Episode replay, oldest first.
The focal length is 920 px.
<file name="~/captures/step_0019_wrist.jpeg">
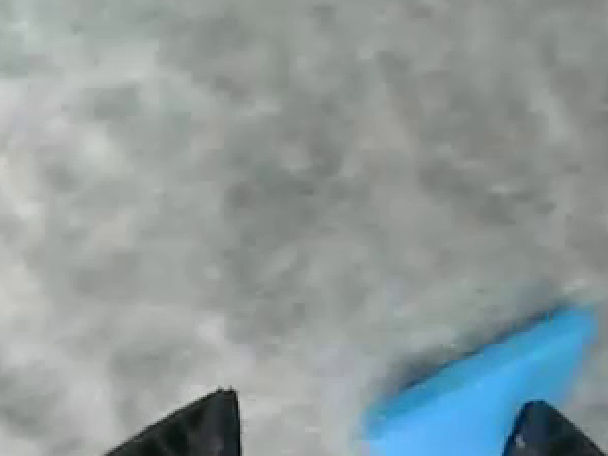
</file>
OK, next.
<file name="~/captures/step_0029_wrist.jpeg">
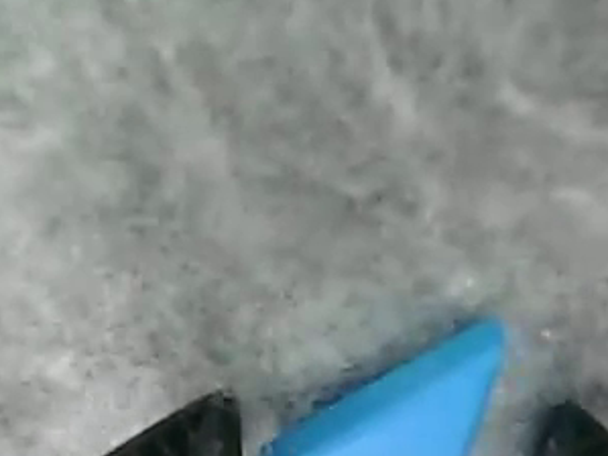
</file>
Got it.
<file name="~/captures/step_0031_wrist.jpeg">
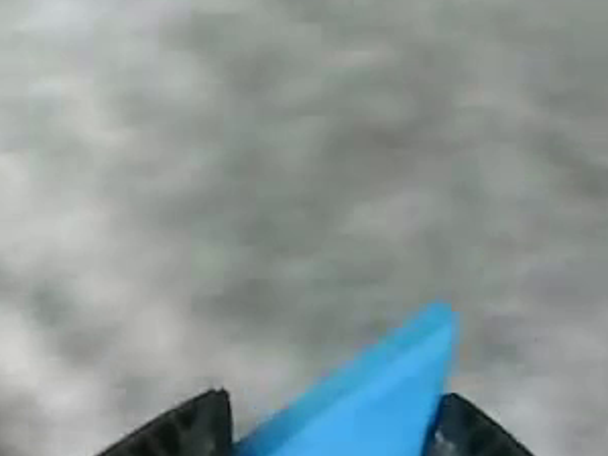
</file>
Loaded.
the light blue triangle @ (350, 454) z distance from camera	112 mm.
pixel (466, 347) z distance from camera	133 mm.
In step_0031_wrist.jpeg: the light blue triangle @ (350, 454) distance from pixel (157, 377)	37 mm.
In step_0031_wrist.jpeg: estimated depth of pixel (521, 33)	117 mm.
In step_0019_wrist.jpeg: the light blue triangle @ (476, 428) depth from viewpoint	131 mm.
